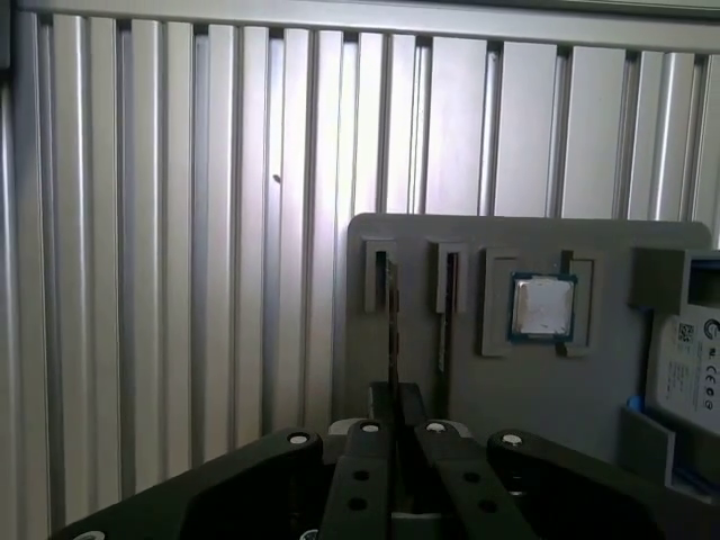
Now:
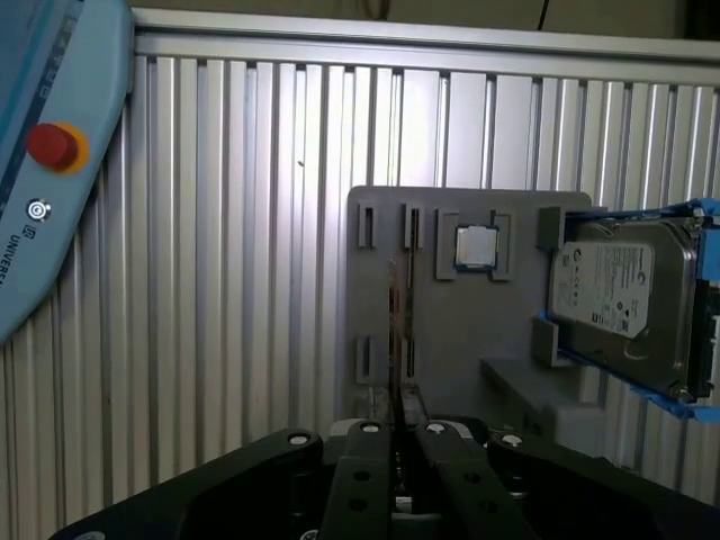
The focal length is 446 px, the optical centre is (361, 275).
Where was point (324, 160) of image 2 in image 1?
[312, 173]
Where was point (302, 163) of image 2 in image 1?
[278, 177]
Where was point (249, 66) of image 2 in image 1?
[197, 30]
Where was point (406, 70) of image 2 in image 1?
[437, 38]
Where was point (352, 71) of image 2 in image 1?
[355, 39]
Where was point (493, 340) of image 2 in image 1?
[561, 440]
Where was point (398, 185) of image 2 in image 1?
[424, 211]
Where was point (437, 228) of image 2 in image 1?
[483, 280]
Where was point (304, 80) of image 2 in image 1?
[282, 51]
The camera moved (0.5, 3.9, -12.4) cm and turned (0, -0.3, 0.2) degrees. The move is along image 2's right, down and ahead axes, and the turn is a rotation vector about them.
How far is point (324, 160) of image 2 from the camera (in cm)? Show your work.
In image 1: (312, 173)
Lens distortion: small
Without the rotation = (312, 173) rotated by (0, 0.3, -0.2) degrees = (314, 173)
Disparity in y = 173 − 160 = 13 px
Pixels from centre = 173 − 275 = -102 px
Depth = (focal length × move down − pixels from centre × move ahead) / disparity = (446 × 3.9 − (-102) × (-12.4)) / 13 = (1739.4 − 1264.8) / 13 = 474.6 / 13 = 36.5 cm
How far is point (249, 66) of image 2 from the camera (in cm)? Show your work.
In image 1: (197, 30)
Lens distortion: small
Without the rotation = (197, 30) rotated by (0, 0.3, -0.2) degrees = (199, 31)
Disparity in x = 199 − 249 = -50 px
Pixels from centre = 199 − 361 = -162 px
Depth = (focal length × move right − pixels from centre × move ahead) / disparity = (446 × 0.5 − (-162) × (-12.4)) / (-50) = (223 − 2008.8) / (-50) = -1785.8 / (-50) = 35.7 cm
